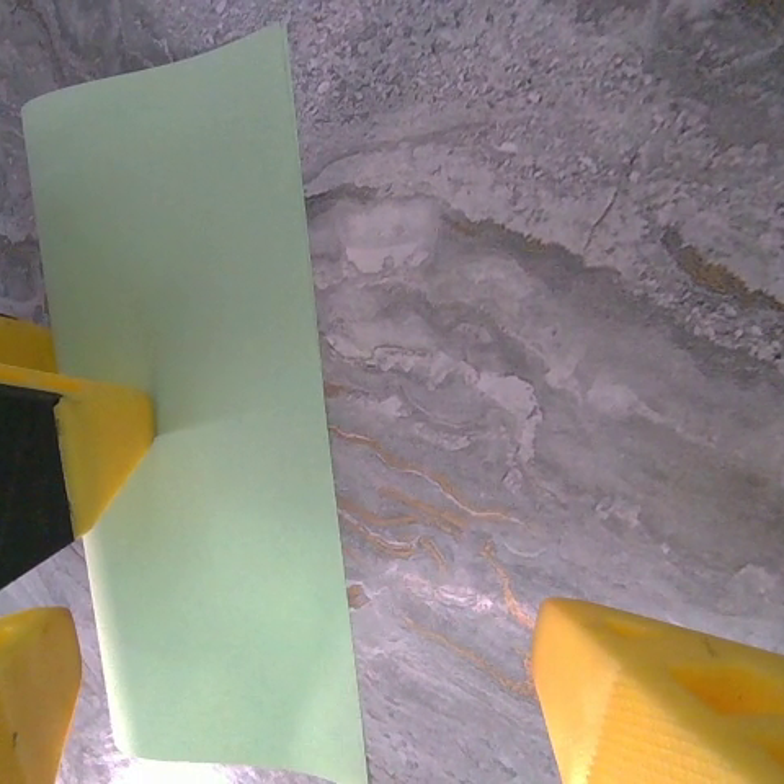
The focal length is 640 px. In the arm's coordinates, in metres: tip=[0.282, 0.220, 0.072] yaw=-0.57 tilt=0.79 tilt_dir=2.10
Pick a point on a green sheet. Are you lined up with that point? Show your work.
Green sheet: at (164, 167)
Spot straight below the gripper: (485, 533)
Offset right in the picture ≈ -0.097 m
Offset up in the picture ≈ 0.091 m
Picture right, in the arm's axes = (cos(yaw), sin(yaw)) = (cos(-0.57), sin(-0.57)) = (0.842, -0.540)
Picture up, in the arm's axes = (-sin(yaw), cos(yaw)) = (0.540, 0.842)
Move = offset right × picture right + offset up × picture up = -0.097 × (0.842, -0.540) + 0.091 × (0.540, 0.842) = (-0.033, 0.129) m
Target = tip + move = (0.282, 0.220) + (-0.033, 0.129) = (0.249, 0.349) m
Distance to move = √((-0.033)² + 0.129²) = 0.133 m
Lined up (within 0.02 m)? 0.133 ≥ 0.02, so no
